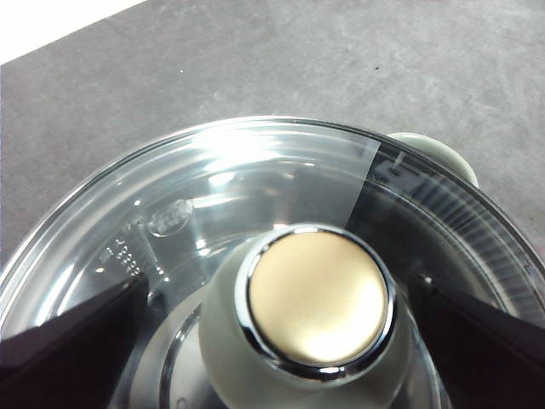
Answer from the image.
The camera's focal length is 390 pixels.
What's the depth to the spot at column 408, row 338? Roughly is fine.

129mm

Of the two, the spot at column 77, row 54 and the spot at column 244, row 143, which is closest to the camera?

the spot at column 244, row 143

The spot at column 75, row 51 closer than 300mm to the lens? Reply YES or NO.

NO

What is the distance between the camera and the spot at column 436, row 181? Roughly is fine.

203mm

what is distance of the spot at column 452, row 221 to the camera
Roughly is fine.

201mm

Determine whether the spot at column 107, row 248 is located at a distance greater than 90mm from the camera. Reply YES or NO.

YES

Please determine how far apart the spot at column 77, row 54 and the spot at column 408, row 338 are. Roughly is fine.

460mm

